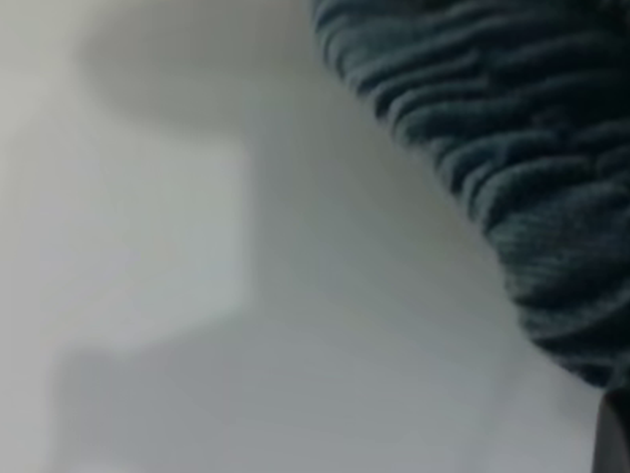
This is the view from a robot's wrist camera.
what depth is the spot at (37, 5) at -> 20.4 cm
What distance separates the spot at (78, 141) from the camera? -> 20.9 cm
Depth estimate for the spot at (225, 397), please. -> 21.8 cm
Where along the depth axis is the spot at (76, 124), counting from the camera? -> 20.8 cm
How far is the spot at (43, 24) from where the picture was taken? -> 20.5 cm
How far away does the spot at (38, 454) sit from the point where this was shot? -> 21.6 cm
